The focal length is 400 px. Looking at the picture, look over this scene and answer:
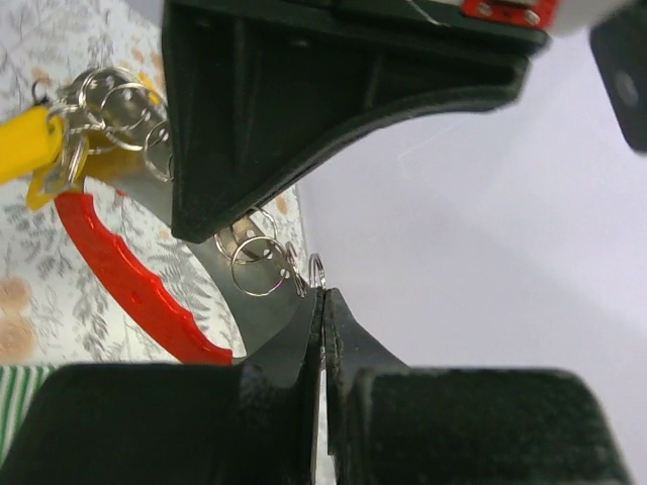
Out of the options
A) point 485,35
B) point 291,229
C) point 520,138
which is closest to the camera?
point 485,35

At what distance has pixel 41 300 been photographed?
37.0 centimetres

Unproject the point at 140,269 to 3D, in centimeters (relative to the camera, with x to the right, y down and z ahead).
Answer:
(-8.3, 1.0, 17.5)

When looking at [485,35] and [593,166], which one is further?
[593,166]

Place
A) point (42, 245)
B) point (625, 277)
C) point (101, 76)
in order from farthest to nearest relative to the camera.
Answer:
point (625, 277) > point (42, 245) > point (101, 76)

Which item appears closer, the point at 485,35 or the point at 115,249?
the point at 485,35

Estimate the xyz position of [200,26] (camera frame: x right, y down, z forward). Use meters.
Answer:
(-0.037, -0.065, 0.115)

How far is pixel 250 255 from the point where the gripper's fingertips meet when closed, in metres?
0.034

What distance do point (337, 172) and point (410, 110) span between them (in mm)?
784

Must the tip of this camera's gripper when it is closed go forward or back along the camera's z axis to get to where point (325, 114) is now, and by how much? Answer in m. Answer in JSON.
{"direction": "back", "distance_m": 0.032}

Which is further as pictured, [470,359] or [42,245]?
[470,359]

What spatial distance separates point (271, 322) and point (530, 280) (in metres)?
0.599

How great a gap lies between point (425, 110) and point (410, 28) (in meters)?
0.020

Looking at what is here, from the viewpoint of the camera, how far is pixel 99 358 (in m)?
0.401

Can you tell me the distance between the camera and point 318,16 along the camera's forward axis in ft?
0.324

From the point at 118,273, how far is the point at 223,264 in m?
0.057

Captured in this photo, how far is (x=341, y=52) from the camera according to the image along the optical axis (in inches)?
4.31

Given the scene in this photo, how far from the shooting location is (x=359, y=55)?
0.354 feet

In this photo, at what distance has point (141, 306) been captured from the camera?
0.593 feet

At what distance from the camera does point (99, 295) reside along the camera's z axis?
1.379ft

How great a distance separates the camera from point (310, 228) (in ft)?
2.896

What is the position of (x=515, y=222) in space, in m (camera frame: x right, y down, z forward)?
(0.321, -0.042, 0.673)

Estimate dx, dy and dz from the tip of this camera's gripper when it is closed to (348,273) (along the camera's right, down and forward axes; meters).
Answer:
(0.044, 0.035, 0.665)

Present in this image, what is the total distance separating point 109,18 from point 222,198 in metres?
0.581

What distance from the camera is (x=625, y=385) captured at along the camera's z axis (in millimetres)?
559

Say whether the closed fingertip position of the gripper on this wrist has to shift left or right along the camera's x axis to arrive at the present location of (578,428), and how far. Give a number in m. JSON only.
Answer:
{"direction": "right", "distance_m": 0.021}

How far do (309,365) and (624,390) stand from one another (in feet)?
2.187
